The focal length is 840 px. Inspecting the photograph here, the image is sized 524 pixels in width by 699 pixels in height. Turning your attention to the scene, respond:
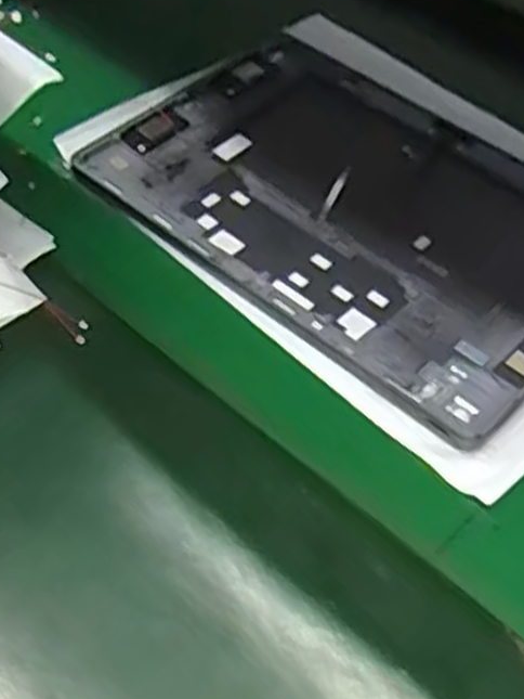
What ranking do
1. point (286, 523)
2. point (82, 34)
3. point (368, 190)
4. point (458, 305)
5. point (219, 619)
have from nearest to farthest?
point (219, 619)
point (286, 523)
point (458, 305)
point (368, 190)
point (82, 34)

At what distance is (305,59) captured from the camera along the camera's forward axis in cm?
52.3

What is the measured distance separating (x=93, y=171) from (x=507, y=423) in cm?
24.6

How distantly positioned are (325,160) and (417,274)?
0.298 ft

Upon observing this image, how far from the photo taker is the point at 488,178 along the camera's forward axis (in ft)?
1.51

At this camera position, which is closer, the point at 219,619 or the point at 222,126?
the point at 219,619

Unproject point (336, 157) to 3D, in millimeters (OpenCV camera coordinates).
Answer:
(39, -99, 465)

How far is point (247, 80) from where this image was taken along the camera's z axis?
1.674 ft

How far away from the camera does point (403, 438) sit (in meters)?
0.35

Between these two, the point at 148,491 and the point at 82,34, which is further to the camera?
the point at 82,34

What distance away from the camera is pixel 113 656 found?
287mm

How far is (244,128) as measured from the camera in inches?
18.90

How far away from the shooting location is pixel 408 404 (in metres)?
0.36

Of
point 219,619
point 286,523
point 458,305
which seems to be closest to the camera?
point 219,619

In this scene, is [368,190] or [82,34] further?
[82,34]

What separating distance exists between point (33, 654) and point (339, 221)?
0.26 m

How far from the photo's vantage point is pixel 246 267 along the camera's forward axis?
41.1cm

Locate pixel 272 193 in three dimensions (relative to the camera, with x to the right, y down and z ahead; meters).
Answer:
(0.005, -0.079, 0.452)

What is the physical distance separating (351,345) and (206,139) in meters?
0.16

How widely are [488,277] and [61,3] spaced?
16.91 inches

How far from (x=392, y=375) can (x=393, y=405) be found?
0.01 meters

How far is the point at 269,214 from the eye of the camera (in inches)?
17.43

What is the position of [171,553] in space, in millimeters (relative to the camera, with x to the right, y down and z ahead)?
(-34, 77, 312)
